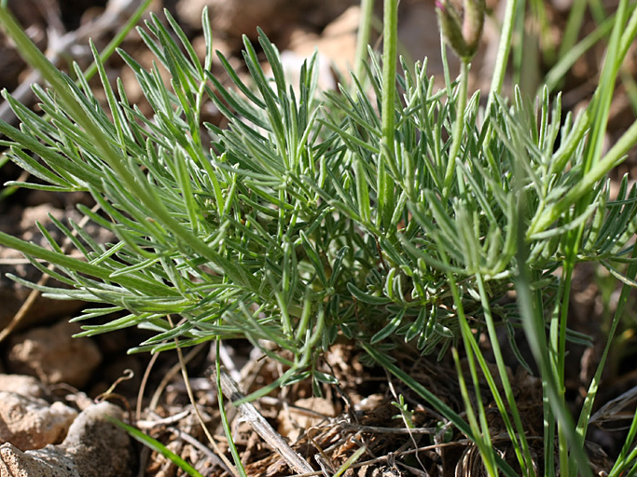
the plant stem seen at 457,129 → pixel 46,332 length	18.5 centimetres.
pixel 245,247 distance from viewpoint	26.7 centimetres.
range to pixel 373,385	31.9 centimetres.
